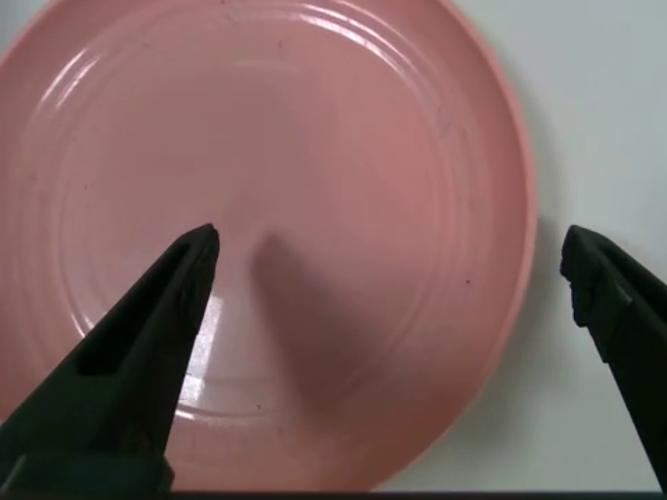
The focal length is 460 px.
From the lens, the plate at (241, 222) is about 14.7 centimetres away.
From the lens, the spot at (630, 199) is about 12.6 centimetres away.
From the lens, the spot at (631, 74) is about 13.0 centimetres away.
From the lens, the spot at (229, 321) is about 14.6 centimetres away.
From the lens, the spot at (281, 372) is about 14.1 centimetres away.
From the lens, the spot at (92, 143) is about 15.9 centimetres away.
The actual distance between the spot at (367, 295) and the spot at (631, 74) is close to 10.4 centimetres.
